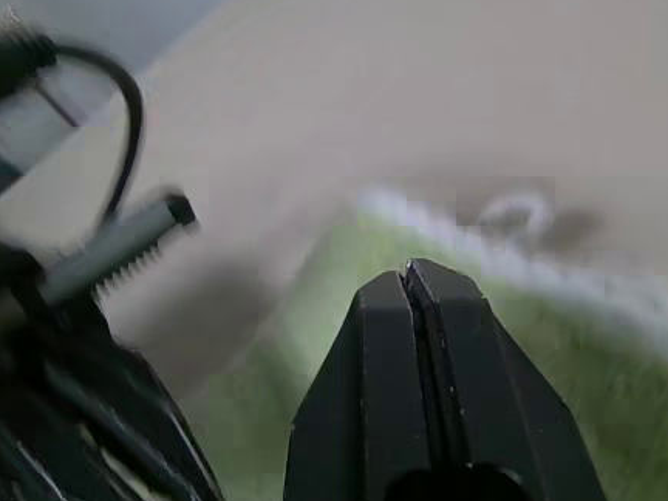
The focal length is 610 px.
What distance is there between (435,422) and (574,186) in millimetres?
119

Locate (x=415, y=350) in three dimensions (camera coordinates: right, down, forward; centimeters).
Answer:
(0.9, 1.1, 7.0)

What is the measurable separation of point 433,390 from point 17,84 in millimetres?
141

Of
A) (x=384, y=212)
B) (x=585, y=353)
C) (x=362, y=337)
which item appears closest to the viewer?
(x=362, y=337)

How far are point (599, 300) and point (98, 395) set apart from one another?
10.9cm

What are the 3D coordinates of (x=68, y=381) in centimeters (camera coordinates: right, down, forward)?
(-6.1, 3.0, 14.1)

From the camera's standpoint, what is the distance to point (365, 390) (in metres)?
0.064

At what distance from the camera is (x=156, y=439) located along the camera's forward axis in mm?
130

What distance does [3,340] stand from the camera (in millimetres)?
142

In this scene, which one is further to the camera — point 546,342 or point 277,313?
point 277,313

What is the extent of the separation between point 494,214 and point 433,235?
2.1 cm

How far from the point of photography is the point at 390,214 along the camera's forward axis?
17.3 centimetres

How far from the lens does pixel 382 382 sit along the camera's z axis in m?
0.065

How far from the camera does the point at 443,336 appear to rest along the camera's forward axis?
0.071 metres

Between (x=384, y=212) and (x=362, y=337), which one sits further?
(x=384, y=212)

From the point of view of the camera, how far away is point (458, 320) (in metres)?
0.073

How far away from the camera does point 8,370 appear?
14.0 cm

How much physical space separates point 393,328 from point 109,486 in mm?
80

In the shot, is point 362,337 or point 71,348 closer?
point 362,337

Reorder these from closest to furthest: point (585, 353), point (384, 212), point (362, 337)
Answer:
point (362, 337)
point (585, 353)
point (384, 212)

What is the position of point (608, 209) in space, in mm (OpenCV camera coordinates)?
(69, -10, 151)

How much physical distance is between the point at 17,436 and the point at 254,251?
124mm

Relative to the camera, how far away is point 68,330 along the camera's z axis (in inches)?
5.90
